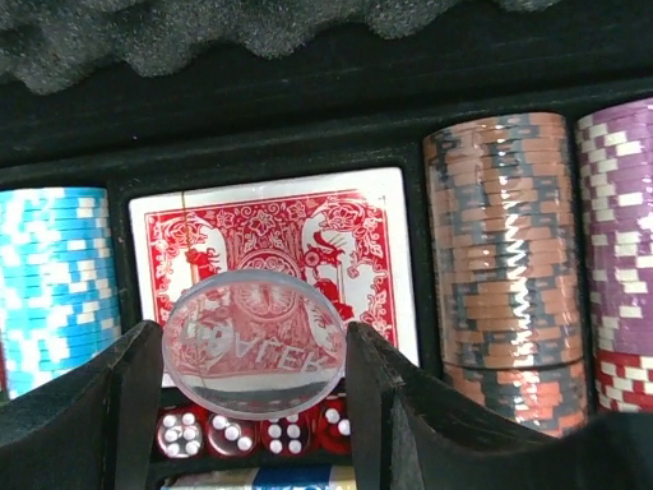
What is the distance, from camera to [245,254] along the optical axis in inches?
7.01

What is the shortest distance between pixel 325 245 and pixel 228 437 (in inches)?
2.78

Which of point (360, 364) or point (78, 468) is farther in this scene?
point (360, 364)

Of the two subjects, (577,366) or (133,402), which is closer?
(133,402)

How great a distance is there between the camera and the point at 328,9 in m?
0.15

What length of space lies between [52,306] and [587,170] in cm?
16.2

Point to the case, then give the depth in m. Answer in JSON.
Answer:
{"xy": [277, 151], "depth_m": 0.169}

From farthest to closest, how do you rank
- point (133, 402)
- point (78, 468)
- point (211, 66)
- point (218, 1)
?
point (211, 66), point (218, 1), point (133, 402), point (78, 468)

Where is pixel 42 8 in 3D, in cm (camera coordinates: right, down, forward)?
(-7.3, -6.1, 13.9)

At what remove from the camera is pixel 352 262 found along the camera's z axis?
0.575 feet

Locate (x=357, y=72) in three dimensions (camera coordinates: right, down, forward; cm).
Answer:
(0.8, -4.9, 16.0)

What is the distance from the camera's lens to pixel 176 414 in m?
0.18

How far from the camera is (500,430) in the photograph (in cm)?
7.7

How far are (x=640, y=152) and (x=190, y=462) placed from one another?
16.4 cm

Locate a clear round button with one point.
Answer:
(254, 322)

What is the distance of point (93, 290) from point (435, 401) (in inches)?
4.89

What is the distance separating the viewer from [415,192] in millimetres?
174

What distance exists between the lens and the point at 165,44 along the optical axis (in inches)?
6.08

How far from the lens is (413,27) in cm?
15.4
